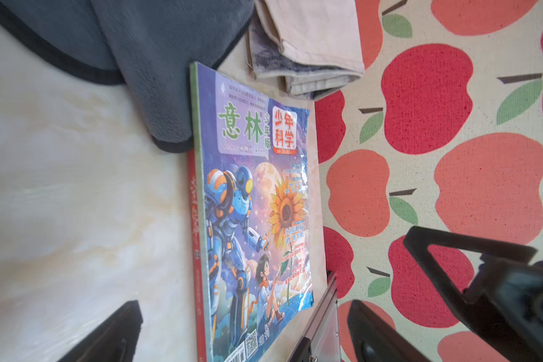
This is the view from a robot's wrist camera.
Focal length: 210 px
To put the cloth seen at (319, 63) at the book, which way in the frame must it move? Answer with up or down.
Answer:
Down
If the gripper stays perfectly still, does the cloth seen at (319, 63) have to move to the right to line up with it?
Answer:
No
